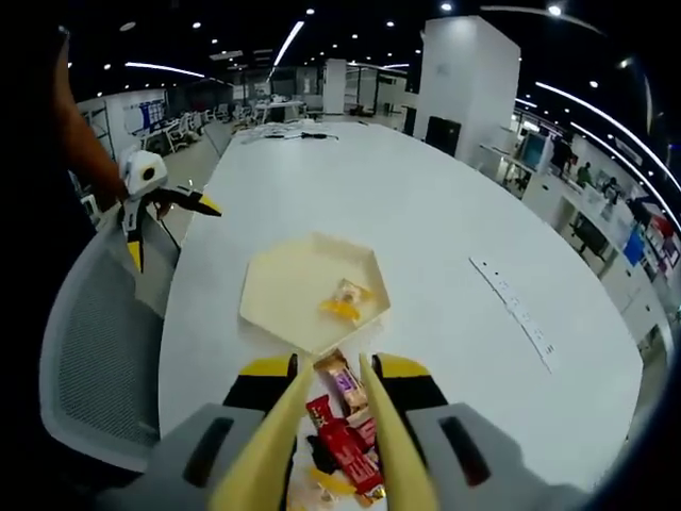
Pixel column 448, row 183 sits 28.2 inches from the camera.
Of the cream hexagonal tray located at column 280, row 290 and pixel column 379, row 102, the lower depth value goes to the cream hexagonal tray located at column 280, row 290.
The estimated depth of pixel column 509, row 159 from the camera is 64.6 inches.
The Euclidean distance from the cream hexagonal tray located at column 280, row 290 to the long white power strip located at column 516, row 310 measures 16.7 inches.
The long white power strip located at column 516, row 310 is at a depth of 12.2 inches.
